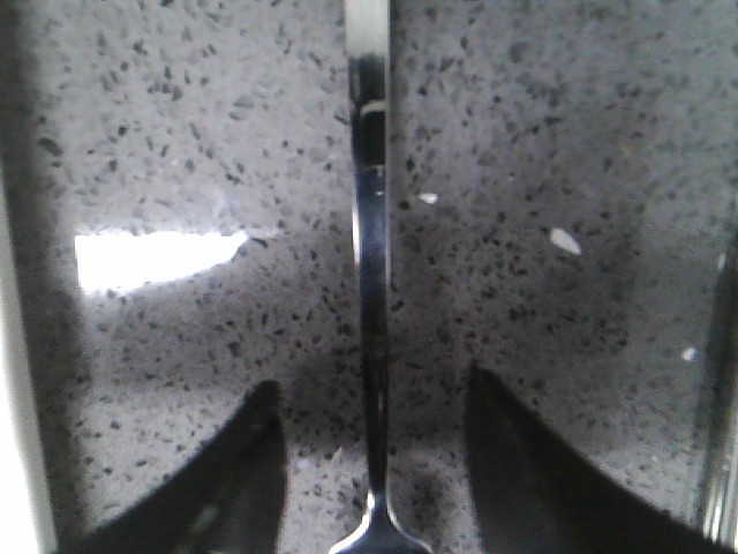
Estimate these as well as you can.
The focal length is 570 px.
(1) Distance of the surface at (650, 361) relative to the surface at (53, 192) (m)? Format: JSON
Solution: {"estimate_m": 0.132}
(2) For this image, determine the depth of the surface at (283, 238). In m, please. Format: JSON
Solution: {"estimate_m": 0.118}
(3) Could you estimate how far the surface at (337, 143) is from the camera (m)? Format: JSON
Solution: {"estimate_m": 0.113}
